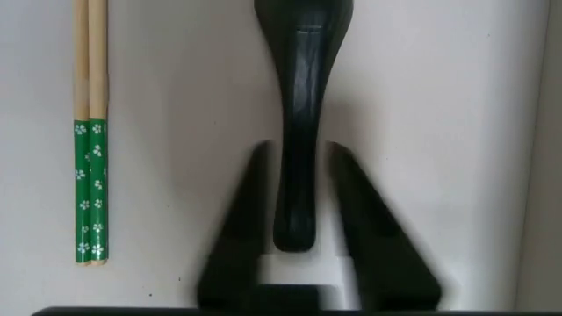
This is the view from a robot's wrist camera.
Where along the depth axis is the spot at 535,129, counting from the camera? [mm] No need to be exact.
153

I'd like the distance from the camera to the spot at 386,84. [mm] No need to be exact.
148

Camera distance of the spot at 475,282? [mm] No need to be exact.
168

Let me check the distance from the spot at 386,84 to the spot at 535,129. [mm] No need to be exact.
86

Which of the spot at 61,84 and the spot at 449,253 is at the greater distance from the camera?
spot at 449,253

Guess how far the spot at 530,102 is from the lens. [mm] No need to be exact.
151

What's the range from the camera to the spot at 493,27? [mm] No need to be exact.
145

